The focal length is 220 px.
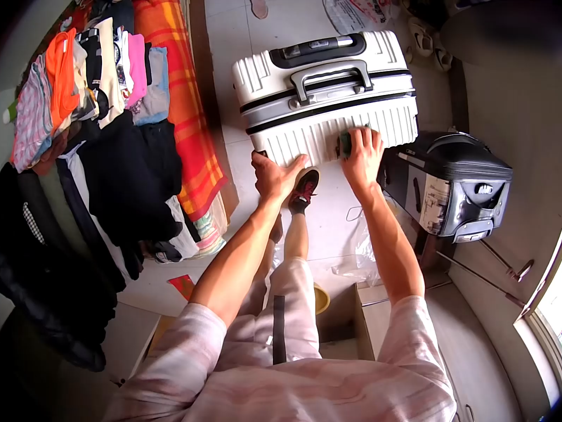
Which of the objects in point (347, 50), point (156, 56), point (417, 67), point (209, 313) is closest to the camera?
point (209, 313)

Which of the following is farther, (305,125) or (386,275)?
(305,125)

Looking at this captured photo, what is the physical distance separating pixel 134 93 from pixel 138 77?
50mm

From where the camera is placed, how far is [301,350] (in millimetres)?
491

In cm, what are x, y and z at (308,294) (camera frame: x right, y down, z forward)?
(9.1, 28.3, 68.3)

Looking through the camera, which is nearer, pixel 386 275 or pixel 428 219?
pixel 386 275

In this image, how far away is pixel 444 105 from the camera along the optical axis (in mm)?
891

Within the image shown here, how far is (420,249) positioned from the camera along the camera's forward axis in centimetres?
124.0

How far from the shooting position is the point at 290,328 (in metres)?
0.545

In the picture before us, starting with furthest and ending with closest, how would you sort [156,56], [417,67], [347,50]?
[417,67] → [156,56] → [347,50]

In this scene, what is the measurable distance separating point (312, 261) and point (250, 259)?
1.122 m

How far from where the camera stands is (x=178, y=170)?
623 millimetres

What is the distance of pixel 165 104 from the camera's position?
0.542m

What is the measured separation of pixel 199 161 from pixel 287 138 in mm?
410

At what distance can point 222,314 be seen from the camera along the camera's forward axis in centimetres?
28.4

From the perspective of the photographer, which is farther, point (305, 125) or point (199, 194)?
point (199, 194)

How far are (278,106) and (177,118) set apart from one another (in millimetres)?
393

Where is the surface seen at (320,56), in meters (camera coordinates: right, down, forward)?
(0.080, -0.325, 0.364)

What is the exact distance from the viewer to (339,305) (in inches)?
57.97

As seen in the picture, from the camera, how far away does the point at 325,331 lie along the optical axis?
1.559 meters

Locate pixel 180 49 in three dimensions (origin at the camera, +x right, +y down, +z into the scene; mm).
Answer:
(-373, -569, 546)

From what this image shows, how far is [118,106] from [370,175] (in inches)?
22.79

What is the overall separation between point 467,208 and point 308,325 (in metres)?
0.597
